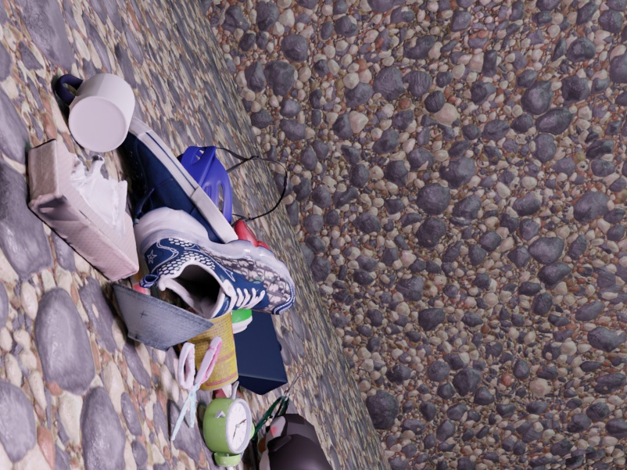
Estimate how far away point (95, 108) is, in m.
0.946
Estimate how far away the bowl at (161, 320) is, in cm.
89.8
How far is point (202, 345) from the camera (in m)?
1.018
